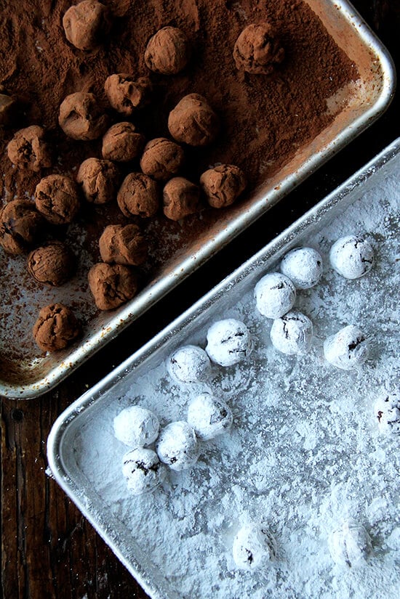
[request] How far should the jaws open to grab the cocoa-dusted truffle located at [193, 121]? No need to be exact.
[reply] roughly 0.03 m
[request] I need the width of the powdered sugar coated truffle located at [228, 342]. No need to be exact.
[reply] Around 0.03 m across.
[request] What depth does the camera see the cocoa-dusted truffle located at [193, 121] at? No need to be exact.
[reply] Estimated at 0.49 m.
[request] how far away is the powdered sugar coated truffle located at [228, 342] from the camera in this shot
No need to be exact.
[reply] The powdered sugar coated truffle located at [228, 342] sits about 0.48 m away.
[request] Let me check the distance from the cocoa-dusted truffle located at [193, 121] to the powdered sugar coated truffle located at [228, 342]. No need to be exact.
[reply] Just about 0.13 m.
